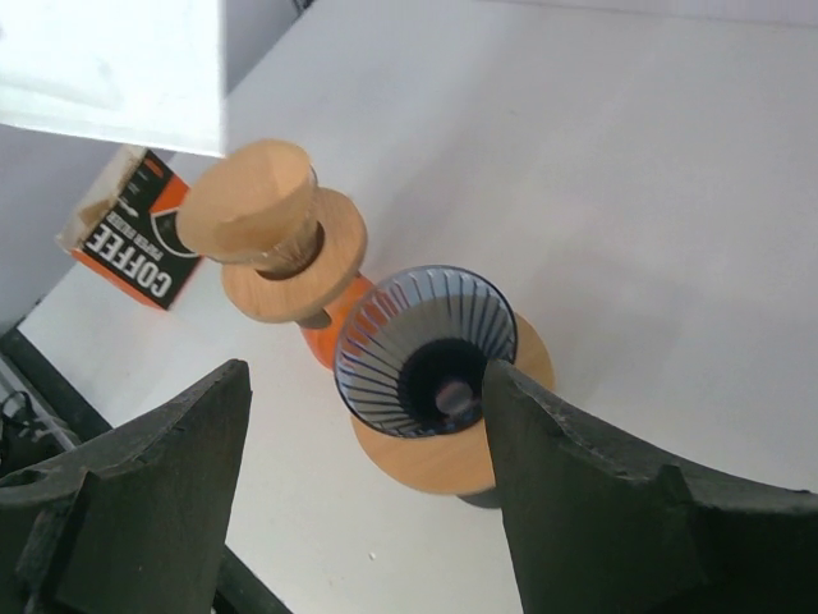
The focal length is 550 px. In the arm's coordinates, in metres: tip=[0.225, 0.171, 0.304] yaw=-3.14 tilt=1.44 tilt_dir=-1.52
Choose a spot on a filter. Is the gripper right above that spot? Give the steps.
Filter: at (430, 325)
Spot straight below the gripper: (524, 532)
Gap right in the image ≈ -0.020 m
Gap up in the image ≈ 0.094 m
Image right, in the arm's axes = (cos(yaw), sin(yaw)) = (cos(-3.14), sin(-3.14)) = (-1.000, -0.002)
Image up, in the arm's axes = (-sin(yaw), cos(yaw)) = (0.002, -1.000)
Move = gap right × image right + gap up × image up = -0.020 × (-1.000, -0.002) + 0.094 × (0.002, -1.000) = (0.020, -0.094) m
Goal = tip + move = (0.225, 0.171) + (0.020, -0.094) = (0.245, 0.077) m
Length of the move = √(0.020² + (-0.094)²) = 0.096 m
Lined up (within 0.02 m)? 0.096 ≥ 0.02, so no
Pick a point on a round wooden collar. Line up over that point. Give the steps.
Round wooden collar: at (441, 466)
Spot straight below the gripper: (524, 532)
Gap right in the image ≈ -0.022 m
Gap up in the image ≈ 0.016 m
Image right, in the arm's axes = (cos(yaw), sin(yaw)) = (cos(-3.14), sin(-3.14)) = (-1.000, -0.002)
Image up, in the arm's axes = (-sin(yaw), cos(yaw)) = (0.002, -1.000)
Move = gap right × image right + gap up × image up = -0.022 × (-1.000, -0.002) + 0.016 × (0.002, -1.000) = (0.022, -0.016) m
Goal = tip + move = (0.225, 0.171) + (0.022, -0.016) = (0.247, 0.155) m
Length of the move = √(0.022² + (-0.016)²) = 0.027 m
Lined up already (within 0.02 m)? 0.027 ≥ 0.02, so no
